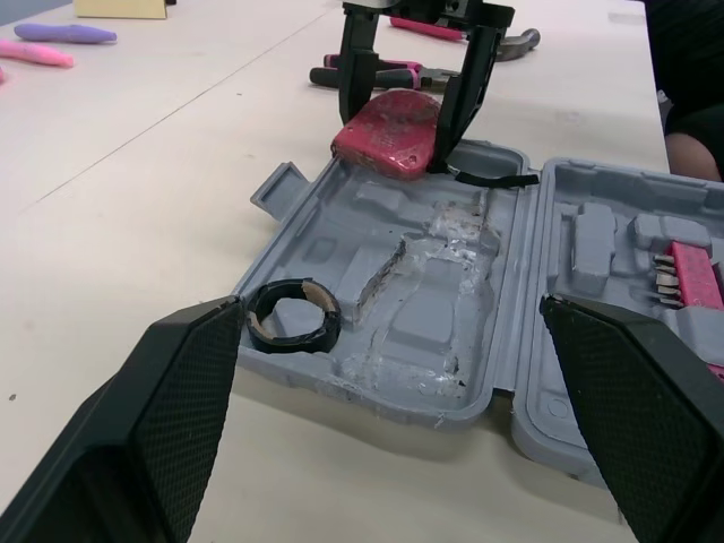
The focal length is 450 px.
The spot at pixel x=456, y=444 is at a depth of 16.5 cm.
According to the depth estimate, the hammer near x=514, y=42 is 45.1 cm from the camera.
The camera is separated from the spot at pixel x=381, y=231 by 24.4 cm.
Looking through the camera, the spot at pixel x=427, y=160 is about 24.9 cm away.
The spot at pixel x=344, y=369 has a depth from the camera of 18.5 cm.
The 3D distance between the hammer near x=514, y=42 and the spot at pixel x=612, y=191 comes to 26.4 cm.
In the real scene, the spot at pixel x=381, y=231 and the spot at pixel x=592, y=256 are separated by 10.7 cm, point to point.
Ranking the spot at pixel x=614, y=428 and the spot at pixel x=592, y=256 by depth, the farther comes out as the spot at pixel x=592, y=256.
